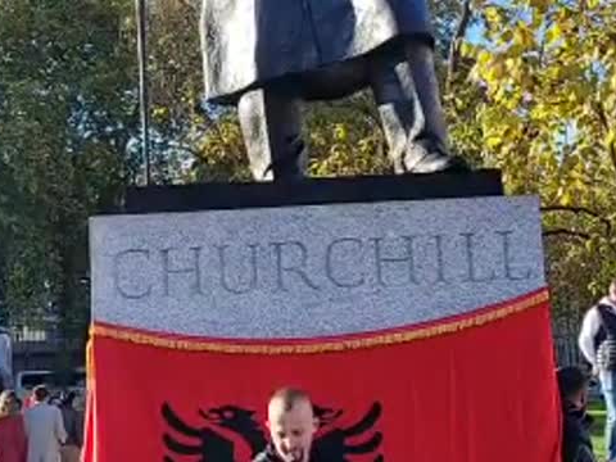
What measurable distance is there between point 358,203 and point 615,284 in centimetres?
659

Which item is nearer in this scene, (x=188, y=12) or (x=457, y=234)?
(x=457, y=234)

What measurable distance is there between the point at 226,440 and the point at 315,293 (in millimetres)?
622

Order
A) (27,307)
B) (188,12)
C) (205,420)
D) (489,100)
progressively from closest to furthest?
(205,420) → (489,100) → (188,12) → (27,307)

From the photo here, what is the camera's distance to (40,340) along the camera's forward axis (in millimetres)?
58658

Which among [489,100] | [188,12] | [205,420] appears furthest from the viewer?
[188,12]

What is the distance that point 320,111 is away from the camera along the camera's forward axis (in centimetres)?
2475

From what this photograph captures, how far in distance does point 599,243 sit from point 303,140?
1467 centimetres

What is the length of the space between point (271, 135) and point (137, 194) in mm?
721

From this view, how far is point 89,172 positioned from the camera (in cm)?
3080

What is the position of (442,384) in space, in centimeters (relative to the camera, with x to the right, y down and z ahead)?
(49, 56, 541)

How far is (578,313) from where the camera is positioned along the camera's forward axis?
115 ft

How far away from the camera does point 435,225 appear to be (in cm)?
543

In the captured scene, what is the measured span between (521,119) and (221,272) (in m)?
9.00

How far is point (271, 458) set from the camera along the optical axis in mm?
3524

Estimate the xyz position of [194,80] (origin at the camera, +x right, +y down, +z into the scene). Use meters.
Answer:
(-1.95, -2.59, 25.46)

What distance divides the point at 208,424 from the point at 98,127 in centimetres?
2675

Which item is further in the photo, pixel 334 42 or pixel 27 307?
pixel 27 307

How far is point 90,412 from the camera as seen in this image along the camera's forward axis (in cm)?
547

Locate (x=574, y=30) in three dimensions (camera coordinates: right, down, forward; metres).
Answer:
(2.35, -1.78, 13.17)

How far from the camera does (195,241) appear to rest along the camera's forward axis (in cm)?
542

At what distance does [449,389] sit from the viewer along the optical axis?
5.40 metres
